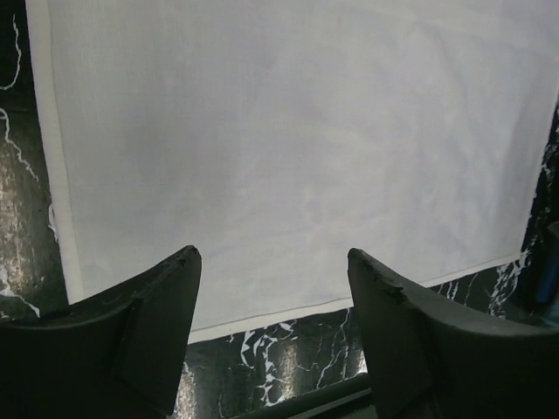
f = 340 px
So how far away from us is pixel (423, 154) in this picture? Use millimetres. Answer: ~310 millimetres
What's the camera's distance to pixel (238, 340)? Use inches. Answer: ~10.6 inches
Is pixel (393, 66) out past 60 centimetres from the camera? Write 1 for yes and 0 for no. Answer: 0
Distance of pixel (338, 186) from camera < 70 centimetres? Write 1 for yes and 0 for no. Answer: 1
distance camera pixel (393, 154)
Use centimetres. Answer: ~29.4 centimetres
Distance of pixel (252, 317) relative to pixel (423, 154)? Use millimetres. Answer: ~208 millimetres
